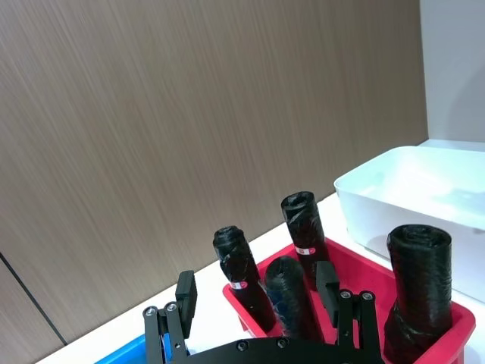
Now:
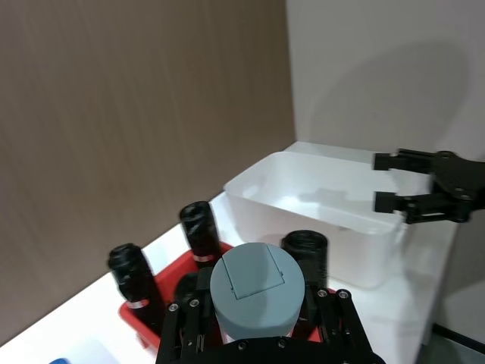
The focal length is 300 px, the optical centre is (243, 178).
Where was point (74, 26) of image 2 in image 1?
[198, 35]
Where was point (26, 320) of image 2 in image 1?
[156, 287]
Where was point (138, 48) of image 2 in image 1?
[252, 49]
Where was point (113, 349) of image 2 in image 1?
[218, 326]
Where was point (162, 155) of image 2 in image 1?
[273, 150]
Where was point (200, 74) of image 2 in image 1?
[313, 69]
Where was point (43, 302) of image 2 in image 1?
[169, 274]
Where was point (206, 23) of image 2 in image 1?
[320, 15]
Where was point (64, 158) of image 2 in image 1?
[187, 151]
